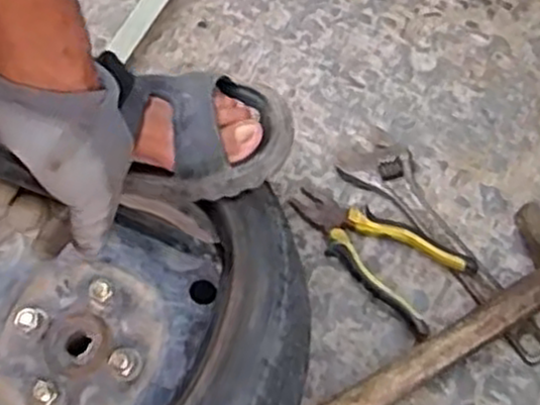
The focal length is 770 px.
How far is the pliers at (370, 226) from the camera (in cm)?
75.1
